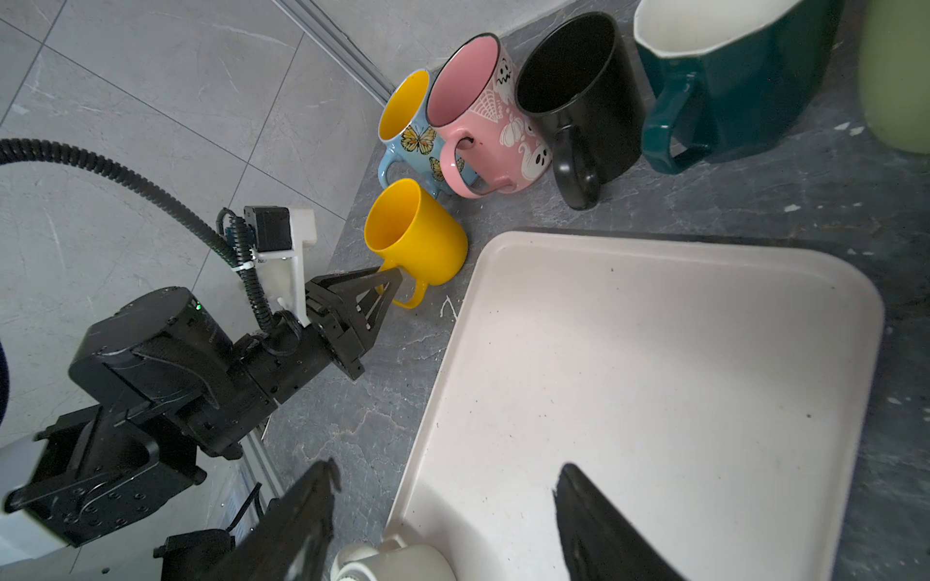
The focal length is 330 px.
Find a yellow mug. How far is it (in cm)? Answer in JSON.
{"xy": [414, 235], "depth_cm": 32.4}
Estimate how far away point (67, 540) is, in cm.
21.8
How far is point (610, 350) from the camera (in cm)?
25.0
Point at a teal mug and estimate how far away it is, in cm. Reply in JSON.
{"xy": [734, 59], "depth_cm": 15.8}
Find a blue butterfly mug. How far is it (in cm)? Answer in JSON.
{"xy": [411, 140], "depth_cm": 35.5}
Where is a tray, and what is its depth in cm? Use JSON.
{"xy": [676, 366], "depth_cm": 21.9}
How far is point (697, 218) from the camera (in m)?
0.240
